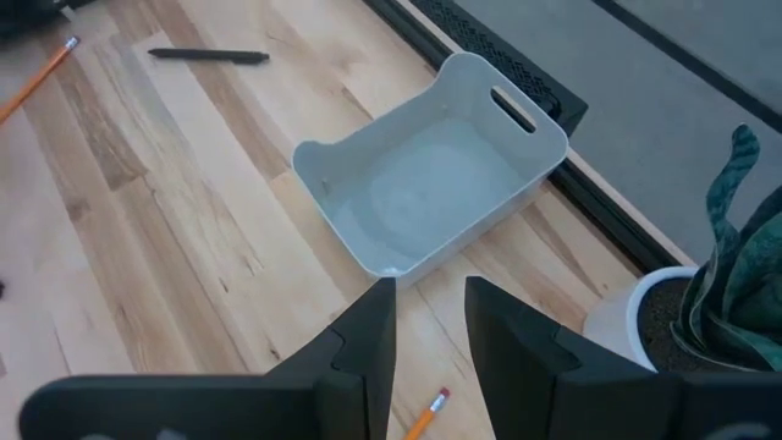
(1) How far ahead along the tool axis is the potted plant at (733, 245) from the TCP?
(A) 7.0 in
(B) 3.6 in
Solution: B
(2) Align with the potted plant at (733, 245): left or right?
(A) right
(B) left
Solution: A
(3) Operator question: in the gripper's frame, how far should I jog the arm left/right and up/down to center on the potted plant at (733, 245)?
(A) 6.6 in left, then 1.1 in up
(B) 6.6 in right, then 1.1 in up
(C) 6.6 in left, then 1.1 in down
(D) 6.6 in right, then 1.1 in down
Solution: D
